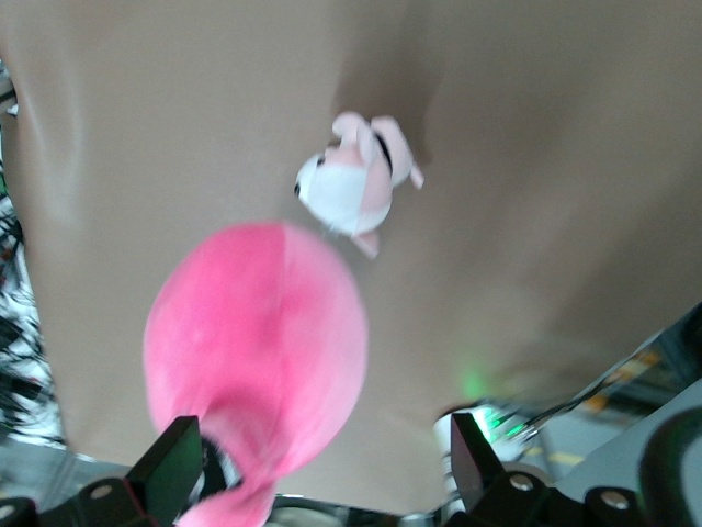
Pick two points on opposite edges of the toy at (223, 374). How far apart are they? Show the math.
Real span ≈ 13.7 cm
Opposite edges: (145, 374), (365, 374)
Span in the image = 365 - 145 = 220 px
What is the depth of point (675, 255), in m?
0.704
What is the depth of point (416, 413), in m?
1.035
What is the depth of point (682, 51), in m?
0.509
